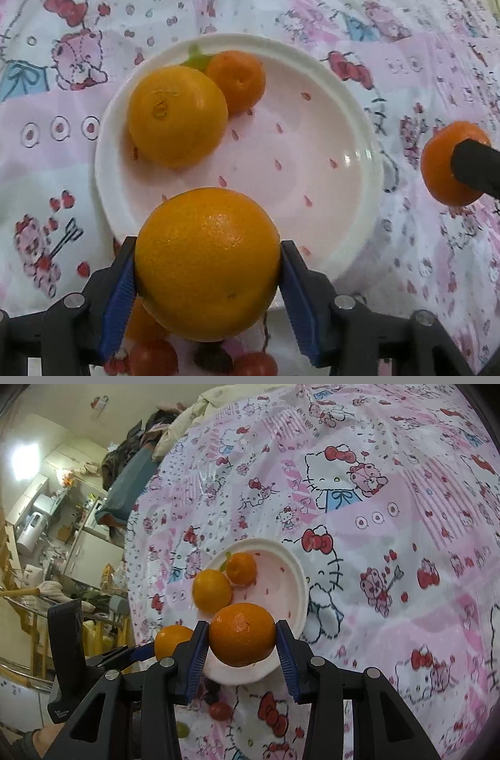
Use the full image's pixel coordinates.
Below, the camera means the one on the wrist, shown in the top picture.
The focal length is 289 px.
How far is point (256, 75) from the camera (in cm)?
19.3
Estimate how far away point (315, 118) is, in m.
0.219
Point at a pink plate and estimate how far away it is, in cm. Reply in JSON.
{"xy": [301, 162], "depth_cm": 21.1}
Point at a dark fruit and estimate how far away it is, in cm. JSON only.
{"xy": [213, 360], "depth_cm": 15.4}
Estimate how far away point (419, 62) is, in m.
0.242
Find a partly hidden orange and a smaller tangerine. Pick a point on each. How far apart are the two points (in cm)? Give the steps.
Partly hidden orange: pixel (141, 324), depth ~ 13.9 cm
Smaller tangerine: pixel (236, 81), depth ~ 19.0 cm
Difference in the image plane ~ 15.5 cm
Depth difference = 19.0 - 13.9 = 5.1 cm
Total distance = sqrt(difference in the image plane**2 + depth difference**2) = sqrt(15.5**2 + 5.1**2) = 16.3 cm
